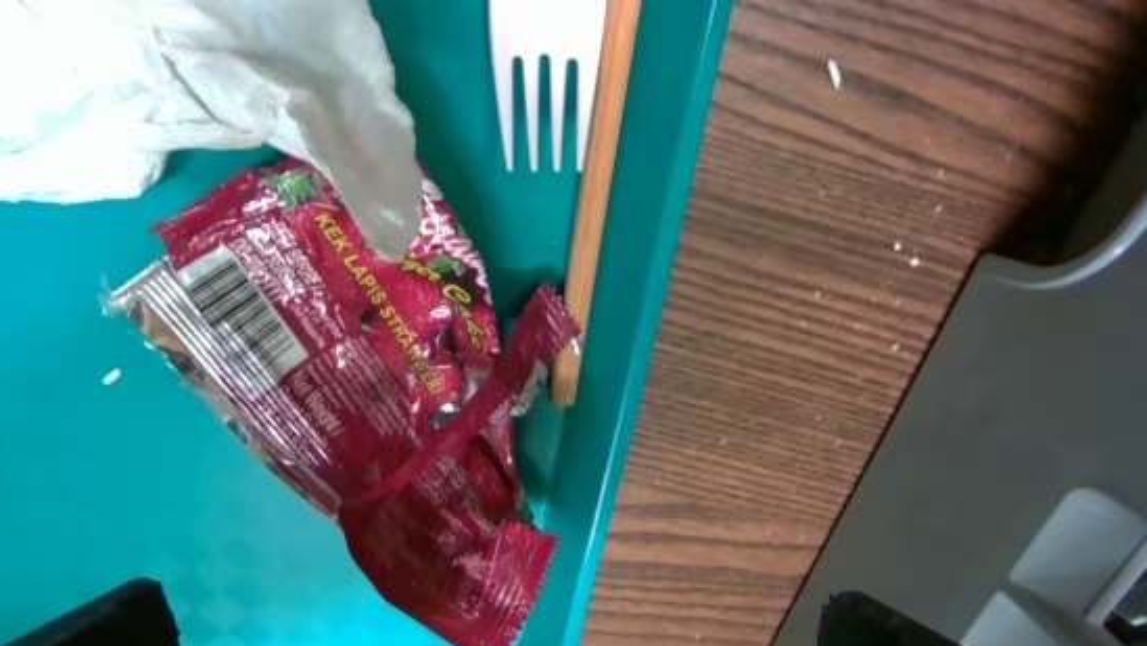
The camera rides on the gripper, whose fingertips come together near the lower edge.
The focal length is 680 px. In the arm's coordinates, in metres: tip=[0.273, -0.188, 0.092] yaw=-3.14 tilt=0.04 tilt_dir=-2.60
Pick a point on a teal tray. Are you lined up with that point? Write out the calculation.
Teal tray: pixel (32, 483)
Going straight down, the gripper lands at: (483, 385)
Offset right in the image: about -0.133 m
Offset up in the image: about -0.043 m
Image right, in the arm's axes = (cos(yaw), sin(yaw)) = (cos(-3.14), sin(-3.14)) = (-1.000, -0.002)
Image up, in the arm's axes = (-sin(yaw), cos(yaw)) = (0.002, -1.000)
Move = offset right * image right + offset up * image up = -0.133 * (-1.000, -0.002) + (-0.043) * (0.002, -1.000) = (0.133, 0.043) m
Target = tip + move = (0.273, -0.188) + (0.133, 0.043) = (0.406, -0.145) m
Length of the move = sqrt(0.133^2 + 0.043^2) = 0.140 m
Lined up (within 0.02 m)? 0.140 >= 0.02, so no
